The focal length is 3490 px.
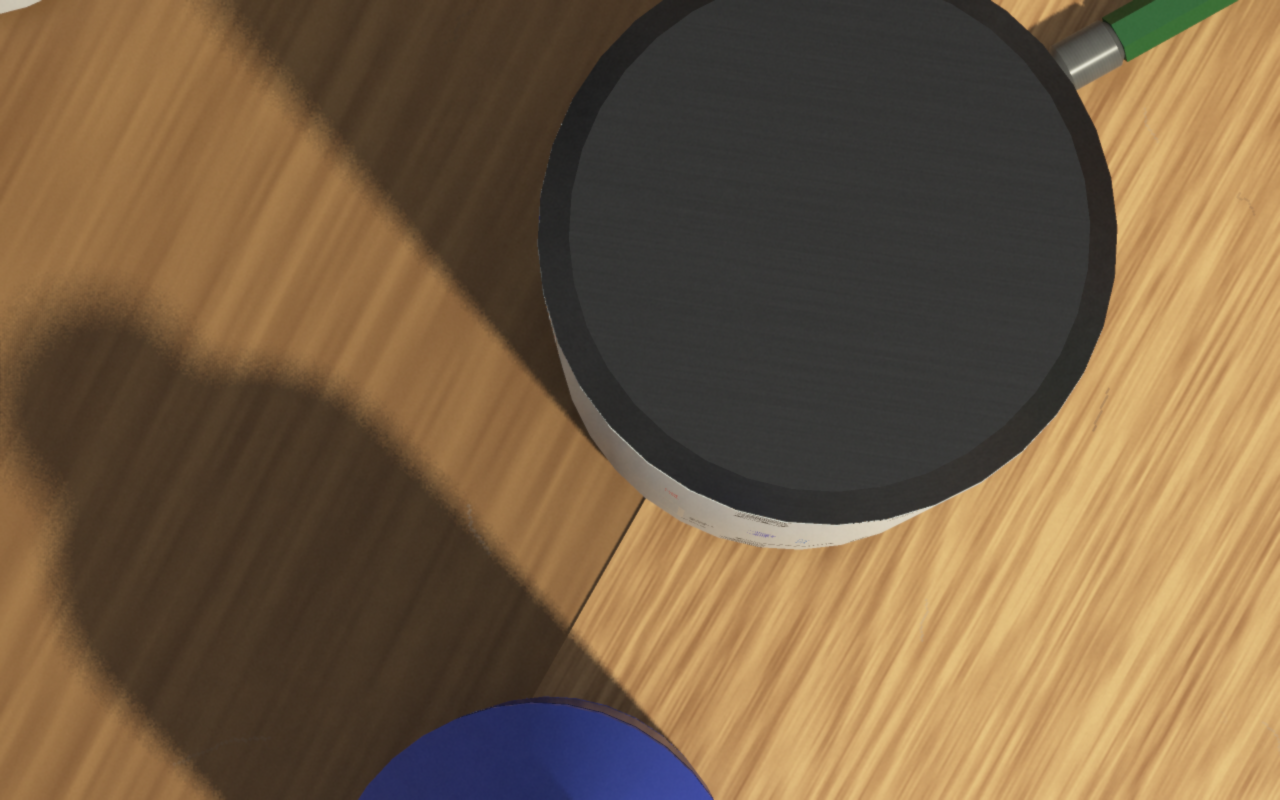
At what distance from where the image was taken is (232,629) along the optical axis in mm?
548

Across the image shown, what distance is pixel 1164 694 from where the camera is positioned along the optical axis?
1.794 ft

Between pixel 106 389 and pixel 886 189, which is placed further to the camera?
pixel 106 389

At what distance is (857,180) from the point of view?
442 millimetres

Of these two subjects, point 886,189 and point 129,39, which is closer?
point 886,189

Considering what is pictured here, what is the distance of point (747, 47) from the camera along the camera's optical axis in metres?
0.443

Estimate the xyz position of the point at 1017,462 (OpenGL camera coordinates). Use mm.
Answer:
(59, -10, -549)

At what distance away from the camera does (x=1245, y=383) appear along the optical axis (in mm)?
550

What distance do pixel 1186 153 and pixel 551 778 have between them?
0.167 metres

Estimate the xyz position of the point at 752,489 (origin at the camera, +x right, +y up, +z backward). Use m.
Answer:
(0.014, -0.011, -0.440)

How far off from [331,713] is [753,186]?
14.4 cm

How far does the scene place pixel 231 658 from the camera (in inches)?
21.56

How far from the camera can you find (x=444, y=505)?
1.803 feet

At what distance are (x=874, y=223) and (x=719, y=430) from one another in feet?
0.108

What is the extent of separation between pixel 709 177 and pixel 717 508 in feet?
0.148

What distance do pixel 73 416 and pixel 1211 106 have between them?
187mm

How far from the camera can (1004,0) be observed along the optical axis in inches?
21.84

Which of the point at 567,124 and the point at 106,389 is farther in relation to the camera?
the point at 106,389

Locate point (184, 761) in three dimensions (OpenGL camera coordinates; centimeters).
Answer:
(-7.1, -5.7, -54.7)

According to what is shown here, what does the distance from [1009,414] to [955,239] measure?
0.076 feet

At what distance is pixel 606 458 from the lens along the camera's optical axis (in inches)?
21.66
